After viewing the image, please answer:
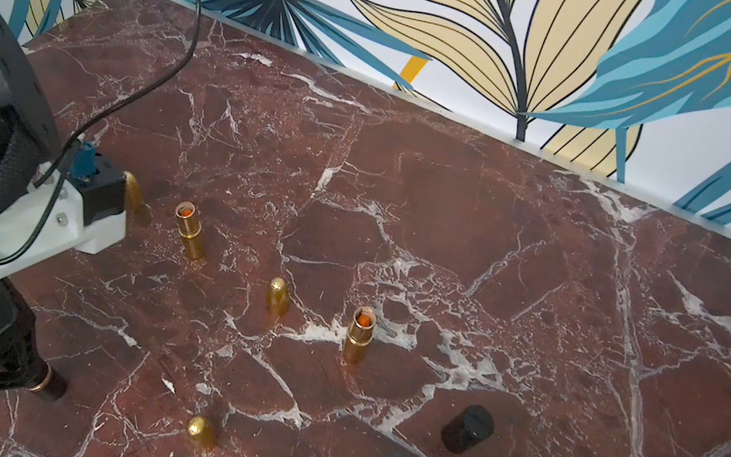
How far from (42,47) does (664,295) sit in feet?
2.497

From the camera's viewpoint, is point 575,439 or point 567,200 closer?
point 575,439

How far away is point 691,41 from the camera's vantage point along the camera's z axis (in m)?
0.444

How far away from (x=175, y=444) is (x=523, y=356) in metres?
0.283

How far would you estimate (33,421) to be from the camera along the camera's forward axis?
10.88 inches

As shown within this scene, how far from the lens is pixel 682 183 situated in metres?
0.527

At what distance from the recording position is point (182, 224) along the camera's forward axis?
0.340 metres

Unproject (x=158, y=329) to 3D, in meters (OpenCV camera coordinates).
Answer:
(-0.176, 0.079, 0.334)

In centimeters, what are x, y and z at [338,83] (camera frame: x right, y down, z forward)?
(-4.1, -17.2, 55.4)

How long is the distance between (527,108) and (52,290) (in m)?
0.530

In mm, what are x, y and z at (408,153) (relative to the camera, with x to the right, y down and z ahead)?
(41, -78, 499)

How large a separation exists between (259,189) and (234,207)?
1.33 inches

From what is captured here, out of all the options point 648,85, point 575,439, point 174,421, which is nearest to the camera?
point 174,421

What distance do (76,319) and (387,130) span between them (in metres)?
0.373

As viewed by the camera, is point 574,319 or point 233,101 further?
point 233,101

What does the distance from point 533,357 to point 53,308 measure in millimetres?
408

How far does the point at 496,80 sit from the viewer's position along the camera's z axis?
1.751 feet

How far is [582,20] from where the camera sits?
464mm

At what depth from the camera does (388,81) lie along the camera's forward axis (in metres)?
0.590

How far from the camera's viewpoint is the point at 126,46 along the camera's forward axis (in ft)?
1.771

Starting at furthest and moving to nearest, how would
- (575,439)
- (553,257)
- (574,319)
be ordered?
1. (553,257)
2. (574,319)
3. (575,439)

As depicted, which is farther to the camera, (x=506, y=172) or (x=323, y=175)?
(x=506, y=172)

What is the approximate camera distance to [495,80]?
535 mm
